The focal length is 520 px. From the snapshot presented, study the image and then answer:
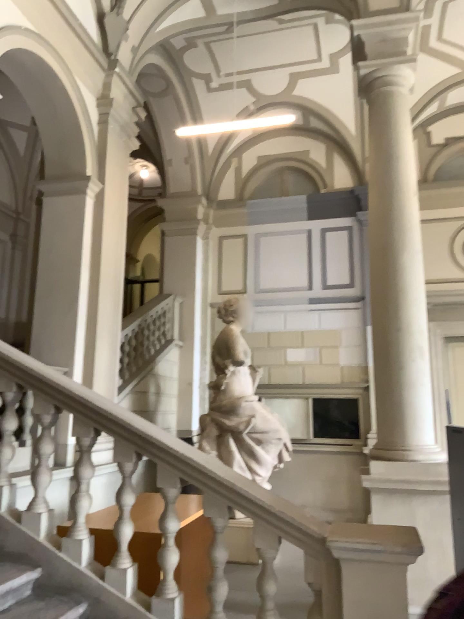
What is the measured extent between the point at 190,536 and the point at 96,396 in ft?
3.03

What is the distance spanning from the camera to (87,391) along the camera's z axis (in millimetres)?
2994

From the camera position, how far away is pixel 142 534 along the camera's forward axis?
2922 millimetres

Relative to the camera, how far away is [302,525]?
2559mm

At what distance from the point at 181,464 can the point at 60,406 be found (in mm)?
808

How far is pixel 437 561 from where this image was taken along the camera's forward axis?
113 inches

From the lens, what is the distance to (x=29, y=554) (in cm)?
288

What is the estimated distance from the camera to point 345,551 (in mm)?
2451

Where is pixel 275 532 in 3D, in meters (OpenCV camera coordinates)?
(0.23, 1.17, 2.66)

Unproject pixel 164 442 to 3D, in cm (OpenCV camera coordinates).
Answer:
(-36, 76, 282)

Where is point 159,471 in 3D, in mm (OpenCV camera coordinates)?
(-409, 963, 2973)

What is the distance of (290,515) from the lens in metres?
2.62

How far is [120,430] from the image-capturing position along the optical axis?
2891 mm

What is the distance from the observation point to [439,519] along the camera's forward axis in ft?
9.73
